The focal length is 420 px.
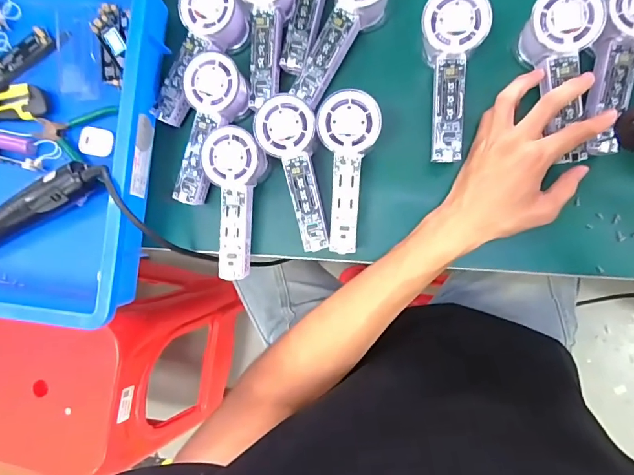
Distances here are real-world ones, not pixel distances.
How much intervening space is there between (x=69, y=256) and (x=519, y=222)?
0.482 meters

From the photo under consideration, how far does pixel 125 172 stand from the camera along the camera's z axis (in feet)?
1.302

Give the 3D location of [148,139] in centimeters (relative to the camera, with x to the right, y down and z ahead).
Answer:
(-18.4, -10.8, 45.3)

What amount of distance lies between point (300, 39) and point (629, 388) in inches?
47.76

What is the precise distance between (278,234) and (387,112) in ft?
0.573

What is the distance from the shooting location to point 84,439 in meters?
0.748

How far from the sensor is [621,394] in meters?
1.060

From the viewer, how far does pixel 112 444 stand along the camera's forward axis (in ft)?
2.451

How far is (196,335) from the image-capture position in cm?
121.7

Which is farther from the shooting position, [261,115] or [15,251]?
[15,251]

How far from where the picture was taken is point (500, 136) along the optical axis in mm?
370

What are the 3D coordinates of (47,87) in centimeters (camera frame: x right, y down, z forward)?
(-30.9, -17.2, 47.4)

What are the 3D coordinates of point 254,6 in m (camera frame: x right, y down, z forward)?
(-0.061, -0.226, 0.405)

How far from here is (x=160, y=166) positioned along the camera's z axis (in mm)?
469

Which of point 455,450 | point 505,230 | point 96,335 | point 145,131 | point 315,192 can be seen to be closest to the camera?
point 455,450

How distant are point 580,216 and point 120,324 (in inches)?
29.29

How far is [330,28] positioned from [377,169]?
0.473 feet

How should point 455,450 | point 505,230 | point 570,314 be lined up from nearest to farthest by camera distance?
point 455,450 < point 505,230 < point 570,314

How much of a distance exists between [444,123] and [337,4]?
151 millimetres

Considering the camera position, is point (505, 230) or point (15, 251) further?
point (15, 251)

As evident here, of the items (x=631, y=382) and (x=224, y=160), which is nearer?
(x=224, y=160)

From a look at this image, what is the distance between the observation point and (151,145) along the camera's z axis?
459 millimetres

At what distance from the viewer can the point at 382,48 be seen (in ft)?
1.430
